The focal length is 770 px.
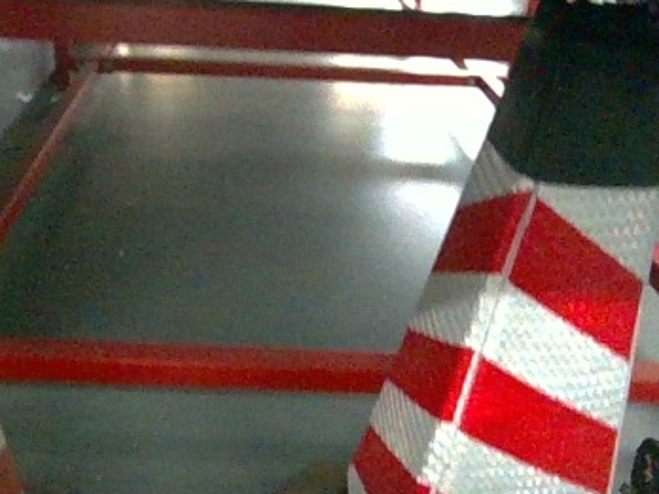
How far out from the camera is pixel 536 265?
55.6 centimetres

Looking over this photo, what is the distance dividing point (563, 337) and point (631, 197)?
11.0 cm

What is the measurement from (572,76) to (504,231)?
111 mm

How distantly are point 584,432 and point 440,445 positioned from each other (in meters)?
0.112

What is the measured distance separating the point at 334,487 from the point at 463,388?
14.28 inches

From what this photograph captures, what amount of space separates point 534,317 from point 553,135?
0.131 meters

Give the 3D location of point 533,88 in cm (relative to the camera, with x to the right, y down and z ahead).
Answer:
(13.6, -10.7, 54.6)

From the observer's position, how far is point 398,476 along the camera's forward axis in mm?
669

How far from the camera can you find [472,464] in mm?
611

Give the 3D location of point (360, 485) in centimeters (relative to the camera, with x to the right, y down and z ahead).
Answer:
(3.0, 24.1, 76.6)

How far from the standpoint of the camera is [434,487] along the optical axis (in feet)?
2.038

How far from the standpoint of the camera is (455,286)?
0.620 meters

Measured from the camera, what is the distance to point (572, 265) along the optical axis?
1.839 feet

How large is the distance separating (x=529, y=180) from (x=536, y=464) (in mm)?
234

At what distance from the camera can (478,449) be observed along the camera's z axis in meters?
0.606

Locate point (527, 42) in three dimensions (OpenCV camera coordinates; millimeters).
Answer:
(135, -141, 556)

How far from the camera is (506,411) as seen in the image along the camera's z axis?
23.47 inches

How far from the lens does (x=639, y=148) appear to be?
0.540 m
